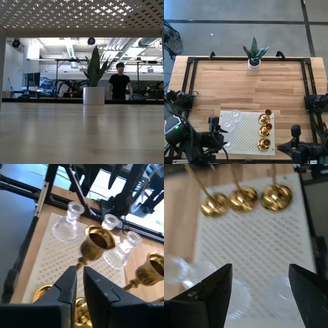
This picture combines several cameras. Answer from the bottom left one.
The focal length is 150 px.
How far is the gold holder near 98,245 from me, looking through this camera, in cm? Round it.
15 cm

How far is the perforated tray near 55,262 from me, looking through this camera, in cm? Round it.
34 cm

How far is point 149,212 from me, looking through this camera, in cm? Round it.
311 cm

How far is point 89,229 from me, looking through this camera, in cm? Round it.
15 cm

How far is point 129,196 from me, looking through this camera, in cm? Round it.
66 cm

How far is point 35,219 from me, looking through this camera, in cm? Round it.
61 cm

